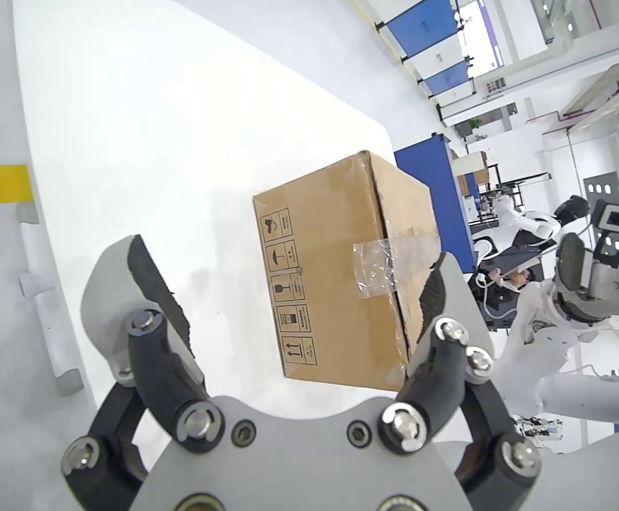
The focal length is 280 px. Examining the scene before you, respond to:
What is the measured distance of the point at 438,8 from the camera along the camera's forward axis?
409.0cm

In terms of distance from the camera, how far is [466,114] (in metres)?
6.24

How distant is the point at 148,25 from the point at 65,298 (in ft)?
0.92

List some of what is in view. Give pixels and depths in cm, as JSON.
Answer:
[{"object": "box", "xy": [318, 255], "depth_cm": 30.1}]

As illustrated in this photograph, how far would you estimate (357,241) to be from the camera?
27.6 centimetres

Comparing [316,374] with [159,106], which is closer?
[159,106]

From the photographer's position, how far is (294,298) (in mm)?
325

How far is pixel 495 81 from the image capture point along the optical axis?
5636mm

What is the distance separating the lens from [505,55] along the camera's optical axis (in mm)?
5262

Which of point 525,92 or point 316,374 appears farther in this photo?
point 525,92

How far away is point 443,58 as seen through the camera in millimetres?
5298

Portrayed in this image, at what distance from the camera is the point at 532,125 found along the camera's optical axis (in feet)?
20.34

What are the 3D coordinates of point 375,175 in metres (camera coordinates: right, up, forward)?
(0.065, 0.078, 0.267)

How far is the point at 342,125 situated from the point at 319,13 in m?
2.60

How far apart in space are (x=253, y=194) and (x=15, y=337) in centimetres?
26.4

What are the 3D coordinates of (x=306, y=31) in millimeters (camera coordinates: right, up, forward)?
(-23, 1816, 2088)

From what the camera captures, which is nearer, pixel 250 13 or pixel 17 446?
pixel 17 446

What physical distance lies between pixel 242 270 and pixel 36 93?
0.763ft
